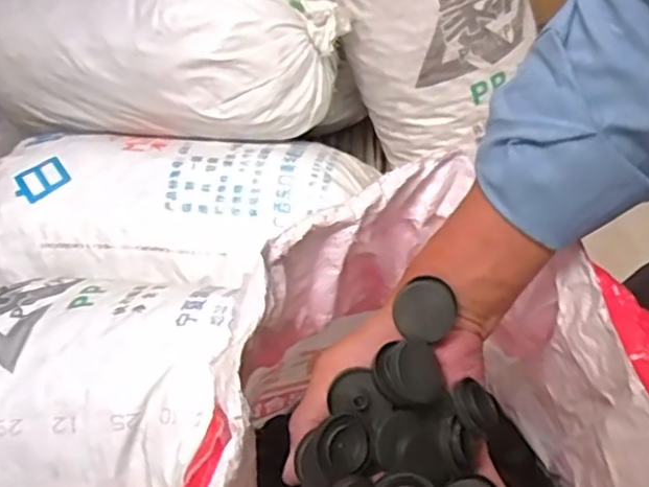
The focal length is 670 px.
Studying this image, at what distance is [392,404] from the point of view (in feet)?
1.140

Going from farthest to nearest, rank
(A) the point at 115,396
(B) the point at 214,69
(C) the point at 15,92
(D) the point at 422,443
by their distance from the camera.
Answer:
(C) the point at 15,92 → (B) the point at 214,69 → (A) the point at 115,396 → (D) the point at 422,443

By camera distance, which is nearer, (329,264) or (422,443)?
(422,443)

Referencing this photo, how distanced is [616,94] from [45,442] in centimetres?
79.3

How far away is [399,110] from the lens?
1.248 meters

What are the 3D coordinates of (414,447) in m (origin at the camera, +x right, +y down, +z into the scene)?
(0.045, 0.103, 0.336)

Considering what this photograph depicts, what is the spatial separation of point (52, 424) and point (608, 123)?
767 millimetres

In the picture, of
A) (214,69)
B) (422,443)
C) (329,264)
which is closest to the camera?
(422,443)

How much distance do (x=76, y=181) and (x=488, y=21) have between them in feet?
2.467

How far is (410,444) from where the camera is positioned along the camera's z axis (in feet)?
1.103

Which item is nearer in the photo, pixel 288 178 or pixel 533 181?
pixel 533 181

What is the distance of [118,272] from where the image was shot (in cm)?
110.3

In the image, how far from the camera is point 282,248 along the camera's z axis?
1.257 feet

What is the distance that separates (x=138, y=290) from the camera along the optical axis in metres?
0.950

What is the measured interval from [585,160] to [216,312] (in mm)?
622

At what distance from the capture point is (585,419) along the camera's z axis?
0.447 metres

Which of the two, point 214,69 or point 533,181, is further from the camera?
point 214,69

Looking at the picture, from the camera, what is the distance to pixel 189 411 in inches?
31.93

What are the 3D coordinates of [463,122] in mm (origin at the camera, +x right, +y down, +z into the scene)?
(258, -224, 1239)

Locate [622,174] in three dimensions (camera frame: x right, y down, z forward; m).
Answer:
(0.150, -0.035, 0.336)

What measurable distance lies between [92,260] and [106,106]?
277mm

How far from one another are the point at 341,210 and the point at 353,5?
0.832 m

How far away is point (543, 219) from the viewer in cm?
34.4
